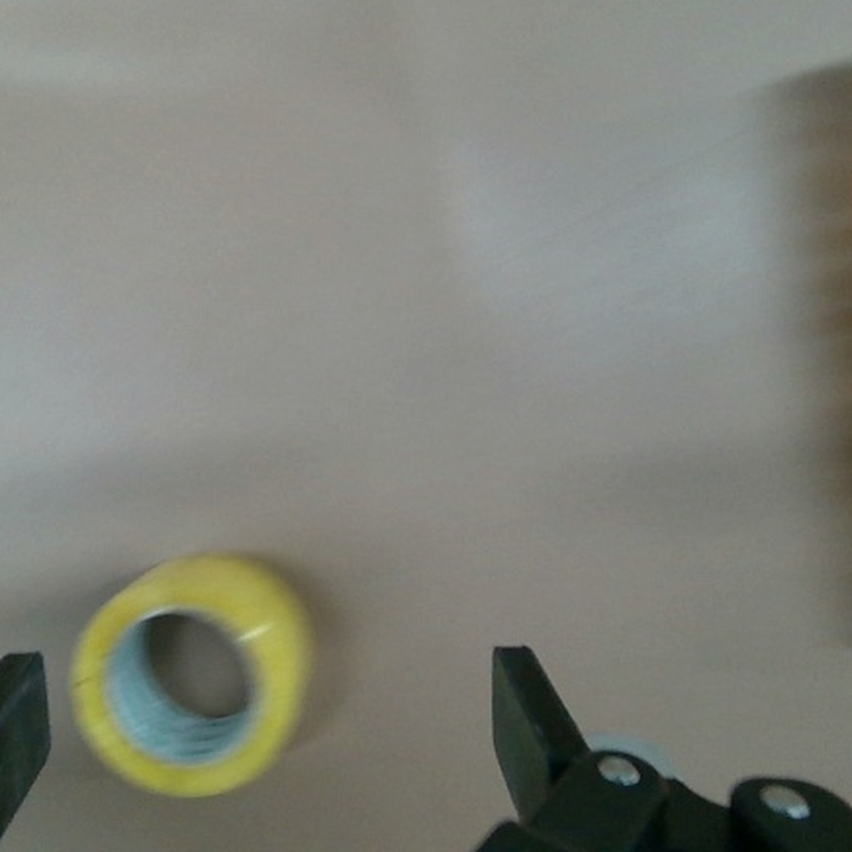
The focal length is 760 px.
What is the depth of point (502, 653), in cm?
14.5
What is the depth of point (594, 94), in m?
0.382
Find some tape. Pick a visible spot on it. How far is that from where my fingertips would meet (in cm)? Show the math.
Where the fingertips would meet: pixel (274, 661), depth: about 16.4 cm
Tape: pixel (169, 749), depth: about 37.6 cm
Ahead = object depth - fingertip depth = 37.6 - 16.4 = 21.2 cm
Right of the fingertips: about -6.6 cm
Down from the fingertips: about 12.2 cm
Distance = sqrt(ahead^2 + right^2 + down^2) = sqrt(21.2^2 + (-6.6)^2 + 12.2^2) = 25.3 cm
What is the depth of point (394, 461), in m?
0.402
